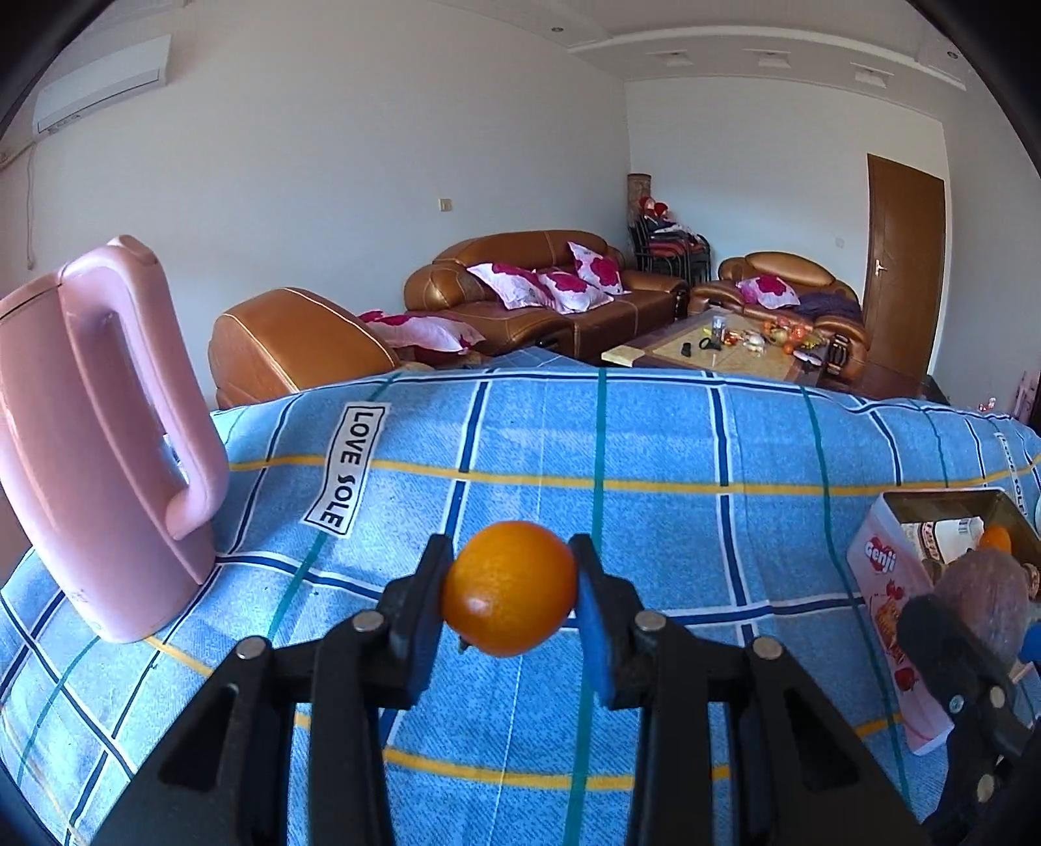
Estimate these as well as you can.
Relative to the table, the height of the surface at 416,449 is 20 mm.
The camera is 166 mm above the table.
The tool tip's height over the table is 59 mm.
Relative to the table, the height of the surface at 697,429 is 32 mm.
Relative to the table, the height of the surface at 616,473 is 17 mm.
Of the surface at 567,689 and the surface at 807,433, the surface at 567,689 is lower.
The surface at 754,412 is 41 mm above the table.
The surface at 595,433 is 29 mm above the table.
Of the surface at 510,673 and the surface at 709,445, the surface at 709,445 is higher.
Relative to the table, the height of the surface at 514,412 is 31 mm.
